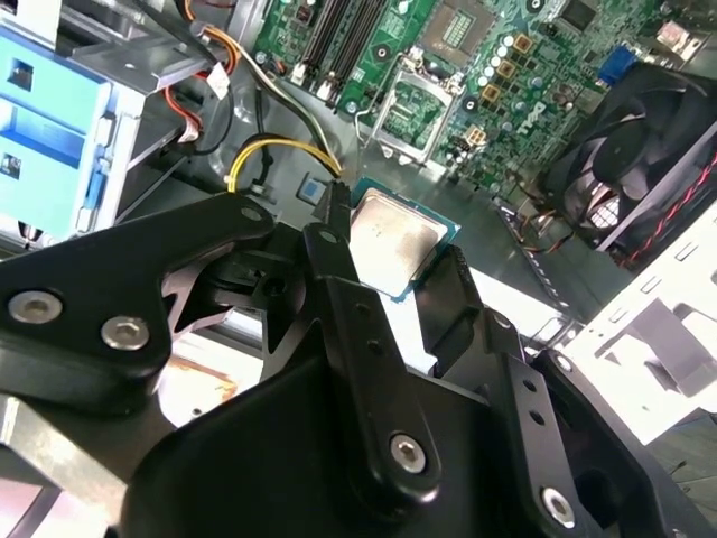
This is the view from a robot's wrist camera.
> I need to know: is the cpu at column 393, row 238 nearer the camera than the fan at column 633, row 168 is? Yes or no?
Yes
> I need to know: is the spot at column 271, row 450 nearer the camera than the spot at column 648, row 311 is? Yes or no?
Yes
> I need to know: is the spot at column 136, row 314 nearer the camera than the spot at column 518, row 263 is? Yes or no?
Yes
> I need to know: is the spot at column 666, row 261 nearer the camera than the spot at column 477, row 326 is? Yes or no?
No
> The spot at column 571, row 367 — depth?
4.6 in
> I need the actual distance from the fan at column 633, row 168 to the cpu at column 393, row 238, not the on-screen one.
6.5 in
